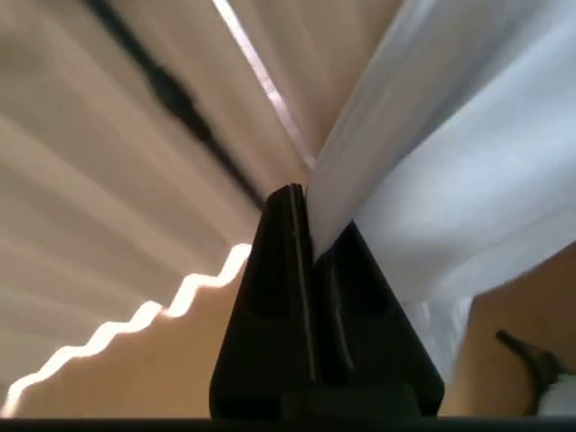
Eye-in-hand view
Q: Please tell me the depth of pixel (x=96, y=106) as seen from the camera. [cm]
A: 61.2 cm
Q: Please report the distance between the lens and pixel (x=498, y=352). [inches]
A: 34.4 in
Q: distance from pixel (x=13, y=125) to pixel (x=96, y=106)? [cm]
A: 12.8 cm
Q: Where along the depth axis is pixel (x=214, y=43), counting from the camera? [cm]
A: 60.9 cm
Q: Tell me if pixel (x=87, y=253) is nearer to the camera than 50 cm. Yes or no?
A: no
